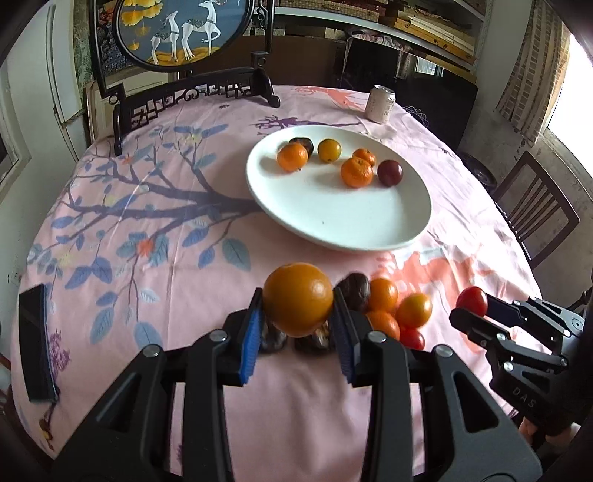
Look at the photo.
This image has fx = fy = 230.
Work out how far the red tomato is from the camera's viewpoint.
[A] 132mm
[B] 238mm
[C] 41mm
[D] 73mm
Answer:
A
Which of the white plate and the counter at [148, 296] is the camera farther from?
[A] the white plate
[B] the counter
Answer:
A
More than 20mm wide: is that true of the orange?
[A] No
[B] Yes
Answer:
B
Give me the range from the camera to the orange.
[A] 100mm
[B] 176mm
[C] 310mm
Answer:
A
